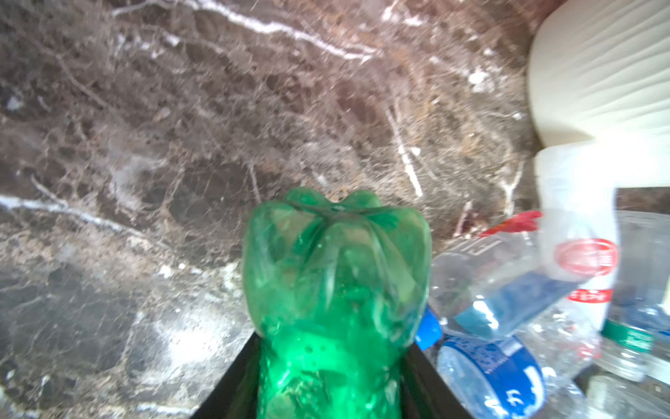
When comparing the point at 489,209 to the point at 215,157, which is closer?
the point at 215,157

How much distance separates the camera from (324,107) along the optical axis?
0.686 feet

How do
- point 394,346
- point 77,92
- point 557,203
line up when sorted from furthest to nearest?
point 557,203 → point 77,92 → point 394,346

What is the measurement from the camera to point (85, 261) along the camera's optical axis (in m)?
0.158

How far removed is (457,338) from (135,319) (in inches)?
9.72

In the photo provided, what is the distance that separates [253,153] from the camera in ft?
0.627

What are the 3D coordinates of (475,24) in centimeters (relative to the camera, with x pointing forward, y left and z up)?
(26.0, -16.3, 18.5)

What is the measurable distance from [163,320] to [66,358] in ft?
0.187

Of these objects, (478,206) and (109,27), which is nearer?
(109,27)

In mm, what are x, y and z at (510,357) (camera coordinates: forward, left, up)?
(177, -137, -109)

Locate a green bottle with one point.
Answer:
(337,272)

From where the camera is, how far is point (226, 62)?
0.190m

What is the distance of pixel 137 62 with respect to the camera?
0.173 meters

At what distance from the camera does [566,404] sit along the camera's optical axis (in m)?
0.199

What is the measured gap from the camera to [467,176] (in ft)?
0.805

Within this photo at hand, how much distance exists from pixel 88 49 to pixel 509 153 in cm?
38.7

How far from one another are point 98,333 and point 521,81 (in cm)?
45.1

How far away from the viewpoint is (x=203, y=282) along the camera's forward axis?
0.578 ft
